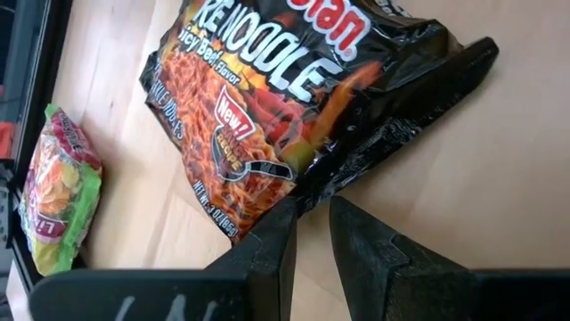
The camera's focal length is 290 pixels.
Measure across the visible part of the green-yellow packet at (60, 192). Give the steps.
True size ≈ 13.4 cm
Edges: (38, 272), (79, 127)
Apparent size = √((79 − 38)² + (272 − 127)²) = 151 px
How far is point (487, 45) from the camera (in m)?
0.09
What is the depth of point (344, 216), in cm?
8.7
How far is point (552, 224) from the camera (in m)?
0.08
